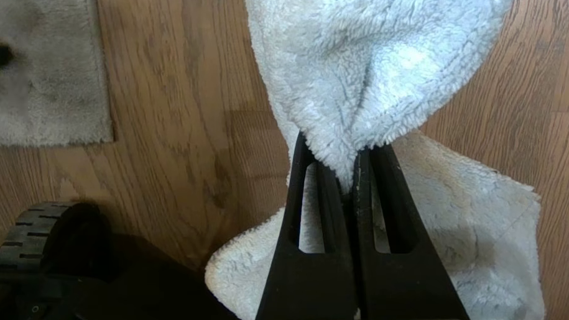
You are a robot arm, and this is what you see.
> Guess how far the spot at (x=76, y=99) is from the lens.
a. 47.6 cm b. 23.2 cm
a
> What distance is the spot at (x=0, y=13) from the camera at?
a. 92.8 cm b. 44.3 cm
b
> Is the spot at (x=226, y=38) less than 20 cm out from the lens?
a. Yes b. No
b
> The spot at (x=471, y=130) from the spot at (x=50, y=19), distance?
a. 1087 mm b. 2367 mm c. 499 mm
c
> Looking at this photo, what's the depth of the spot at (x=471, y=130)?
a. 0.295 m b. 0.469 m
b
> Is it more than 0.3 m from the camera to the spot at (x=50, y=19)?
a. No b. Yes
b
